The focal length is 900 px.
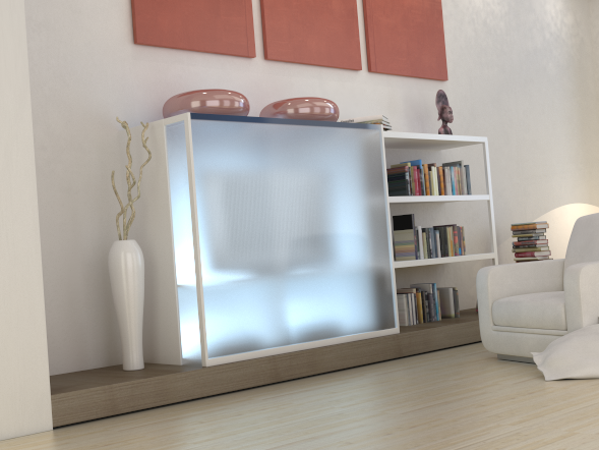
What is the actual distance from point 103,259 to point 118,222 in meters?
0.34

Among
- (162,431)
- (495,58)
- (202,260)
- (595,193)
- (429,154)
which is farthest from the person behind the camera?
(595,193)

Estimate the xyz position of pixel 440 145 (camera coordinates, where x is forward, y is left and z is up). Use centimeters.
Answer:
(731, -112, 64)

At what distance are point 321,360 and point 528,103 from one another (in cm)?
433

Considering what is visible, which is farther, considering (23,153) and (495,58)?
(495,58)

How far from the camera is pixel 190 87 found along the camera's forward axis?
19.1ft

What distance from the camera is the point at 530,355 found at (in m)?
5.37

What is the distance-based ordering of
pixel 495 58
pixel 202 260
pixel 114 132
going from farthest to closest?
1. pixel 495 58
2. pixel 114 132
3. pixel 202 260

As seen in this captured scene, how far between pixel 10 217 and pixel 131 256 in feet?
3.14

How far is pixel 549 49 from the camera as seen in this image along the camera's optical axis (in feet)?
29.9

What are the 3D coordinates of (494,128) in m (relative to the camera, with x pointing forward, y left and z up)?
(8.32, -1.75, 0.87)

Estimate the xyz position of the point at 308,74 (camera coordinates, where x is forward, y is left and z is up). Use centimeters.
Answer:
(663, -6, 110)

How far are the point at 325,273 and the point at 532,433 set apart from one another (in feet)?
7.48

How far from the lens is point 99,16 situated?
211 inches

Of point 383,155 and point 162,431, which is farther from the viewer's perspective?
point 383,155

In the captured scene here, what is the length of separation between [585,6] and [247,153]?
19.2ft

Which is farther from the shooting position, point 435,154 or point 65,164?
point 435,154

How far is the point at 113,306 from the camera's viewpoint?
5.27 metres

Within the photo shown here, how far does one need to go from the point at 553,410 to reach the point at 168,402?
190 cm

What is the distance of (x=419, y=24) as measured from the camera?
24.9 ft

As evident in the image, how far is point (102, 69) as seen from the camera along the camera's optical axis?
5.35 meters

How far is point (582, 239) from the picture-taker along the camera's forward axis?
582cm

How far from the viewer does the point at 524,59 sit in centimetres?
877
